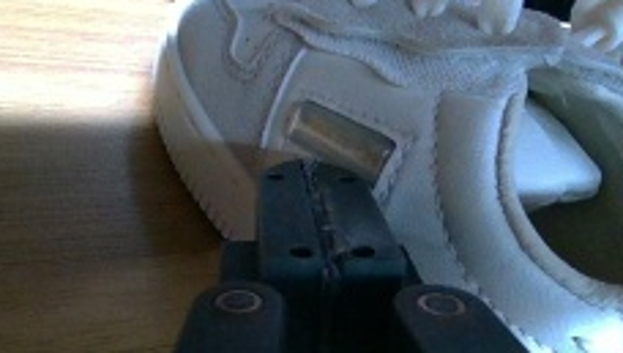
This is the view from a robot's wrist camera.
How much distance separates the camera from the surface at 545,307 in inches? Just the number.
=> 3.5
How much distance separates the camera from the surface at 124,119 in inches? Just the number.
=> 5.9
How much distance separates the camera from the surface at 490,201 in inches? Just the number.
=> 3.9
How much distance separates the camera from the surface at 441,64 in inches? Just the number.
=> 4.5
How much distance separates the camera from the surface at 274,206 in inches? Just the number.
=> 3.6
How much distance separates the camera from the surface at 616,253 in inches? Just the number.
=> 5.1
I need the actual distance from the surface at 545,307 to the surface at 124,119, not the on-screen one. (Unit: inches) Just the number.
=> 4.2
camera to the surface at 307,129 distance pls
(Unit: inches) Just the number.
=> 4.3
